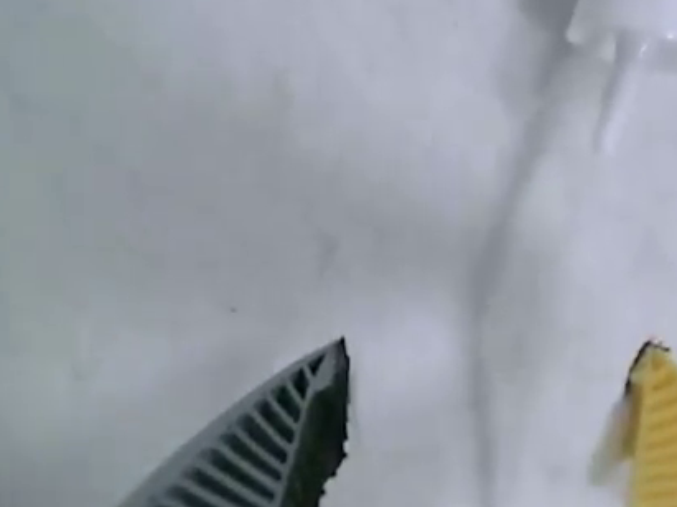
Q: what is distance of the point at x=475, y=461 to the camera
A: I'd estimate 0.146 m.
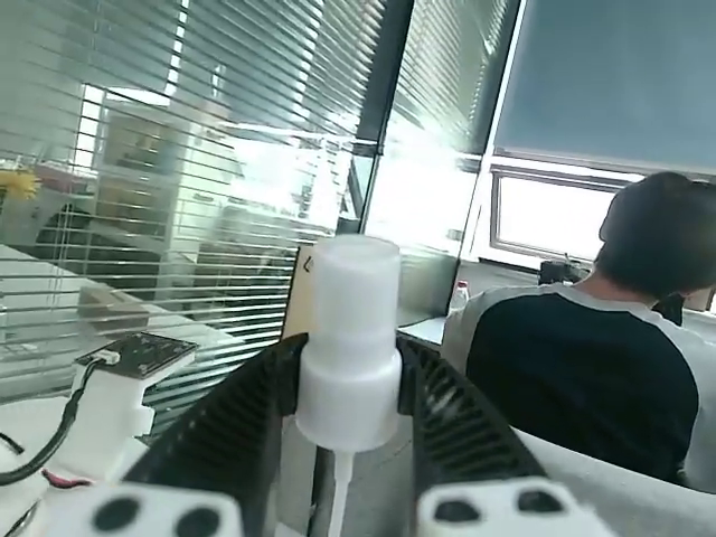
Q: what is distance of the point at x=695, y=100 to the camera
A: I'd estimate 1.535 m.
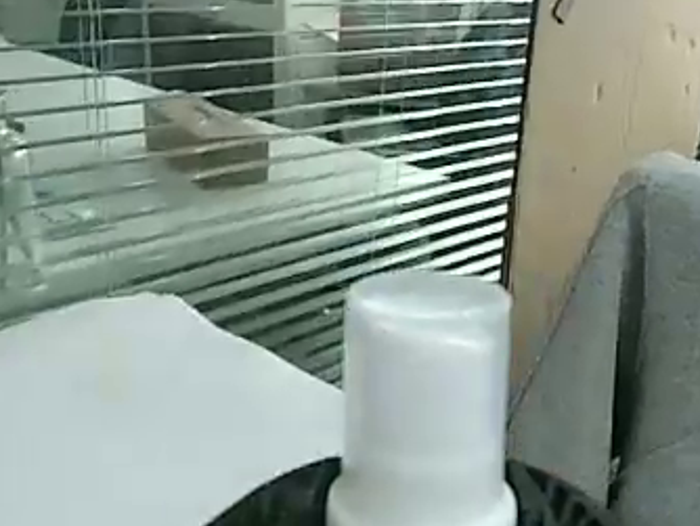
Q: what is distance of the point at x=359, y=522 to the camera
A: I'd estimate 0.114 m.
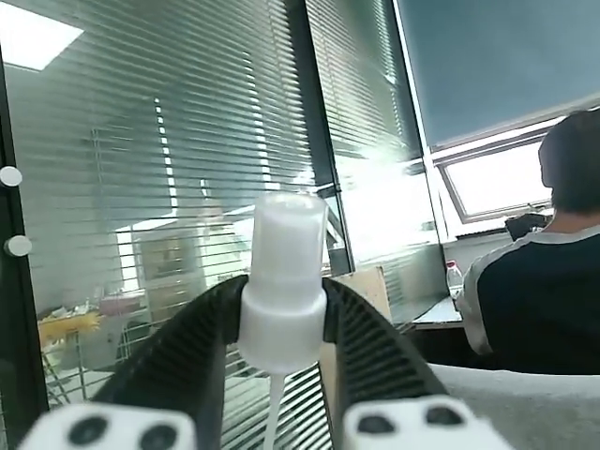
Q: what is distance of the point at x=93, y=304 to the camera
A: I'd estimate 0.644 m.
